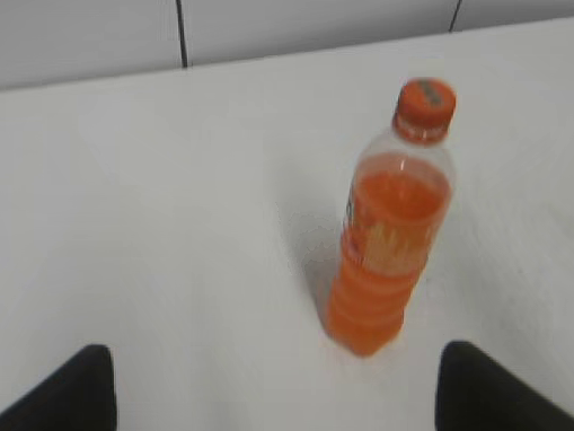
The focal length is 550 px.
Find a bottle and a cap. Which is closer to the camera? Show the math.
Bottle: pixel (403, 183), depth ≈ 32.2 cm
Cap: pixel (427, 100), depth ≈ 29.2 cm
Depths: 29.2 < 32.2
Closer: cap
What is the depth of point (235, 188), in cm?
57.1
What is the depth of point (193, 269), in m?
0.507
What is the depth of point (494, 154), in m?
0.609
